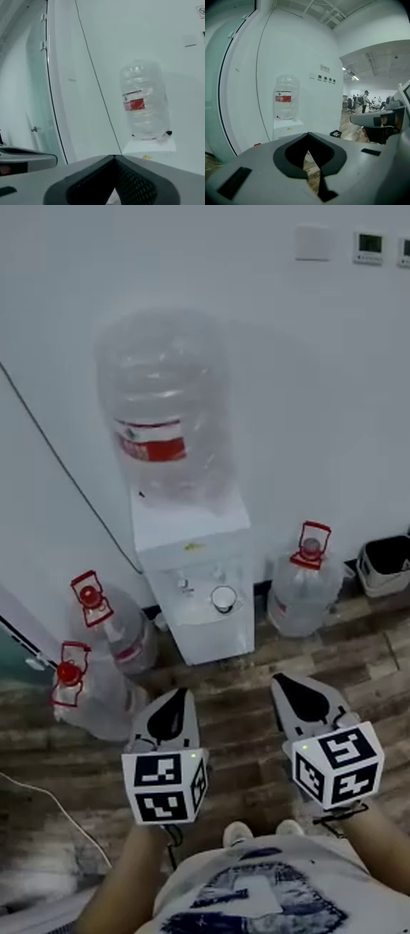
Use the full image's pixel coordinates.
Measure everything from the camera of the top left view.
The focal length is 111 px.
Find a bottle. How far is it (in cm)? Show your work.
Location: (145, 101)
Edges: (138, 60), (151, 139)
Apparent size = sqrt((151 - 138)^2 + (139 - 60)^2) = 80 px
Physical size: about 44.1 cm
Depth = focal length * physical size / apparent size = 111 * 44.1 / 80 = 61.2 cm
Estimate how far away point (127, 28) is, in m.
0.816
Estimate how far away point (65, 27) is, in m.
0.955
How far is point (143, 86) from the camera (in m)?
0.566
